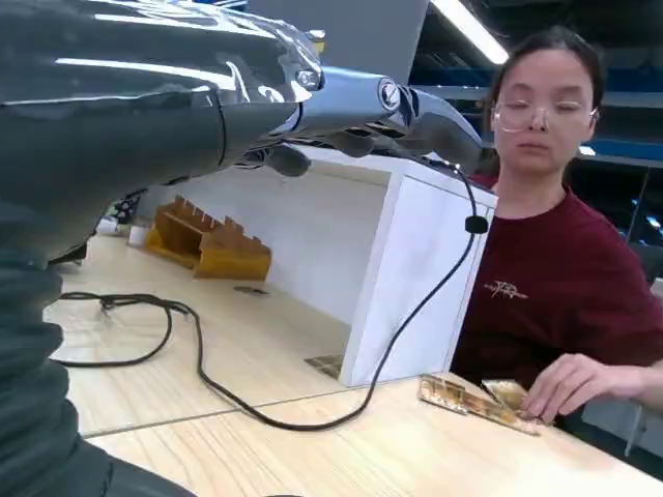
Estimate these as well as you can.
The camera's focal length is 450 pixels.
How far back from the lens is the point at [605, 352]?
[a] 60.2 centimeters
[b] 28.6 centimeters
[a]
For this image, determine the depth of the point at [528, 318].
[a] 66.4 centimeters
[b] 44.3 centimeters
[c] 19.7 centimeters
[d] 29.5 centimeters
[a]
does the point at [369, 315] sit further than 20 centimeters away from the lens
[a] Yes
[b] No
[a]
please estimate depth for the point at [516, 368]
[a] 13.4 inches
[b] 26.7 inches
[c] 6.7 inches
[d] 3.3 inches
[b]
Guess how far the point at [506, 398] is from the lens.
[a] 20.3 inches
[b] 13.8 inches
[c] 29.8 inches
[a]
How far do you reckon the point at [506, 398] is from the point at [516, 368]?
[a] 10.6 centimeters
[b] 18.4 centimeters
[b]
